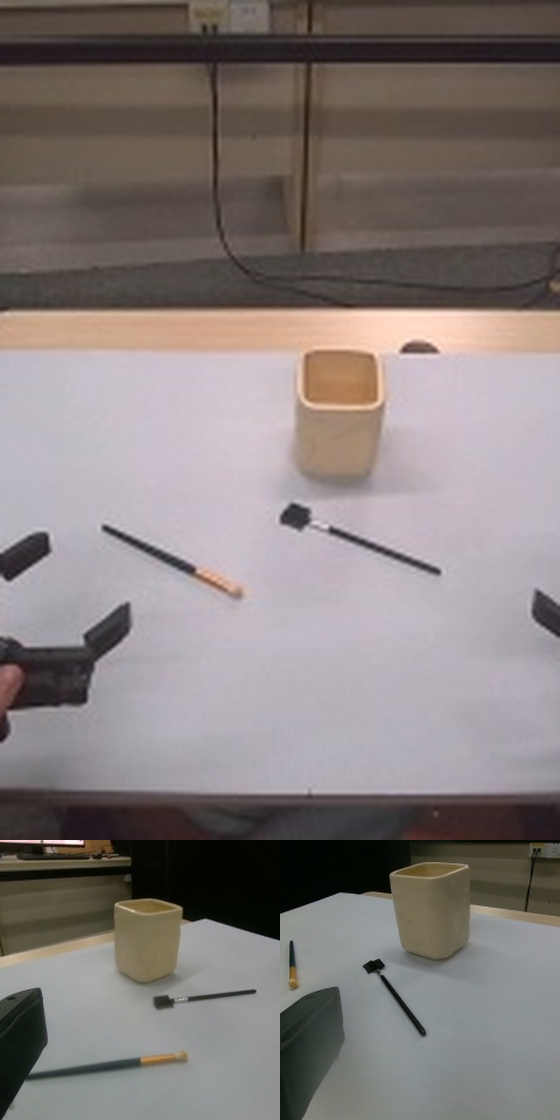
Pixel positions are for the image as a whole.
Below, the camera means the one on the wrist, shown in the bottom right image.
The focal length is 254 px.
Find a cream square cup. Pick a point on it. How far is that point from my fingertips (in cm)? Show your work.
Where the fingertips would meet: at (458, 993), depth: about 11.2 cm
Cream square cup: at (430, 909), depth: about 29.9 cm
Forward = object depth - fingertip depth = 29.9 - 11.2 = 18.7 cm
Right of the fingertips: about -1.7 cm
Down from the fingertips: about -8.9 cm
Total distance = sqrt(forward^2 + right^2 + down^2) = sqrt(18.7^2 + (-1.7)^2 + (-8.9)^2) = 20.8 cm
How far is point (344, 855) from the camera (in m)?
1.110
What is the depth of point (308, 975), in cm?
33.8
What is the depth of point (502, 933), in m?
0.402
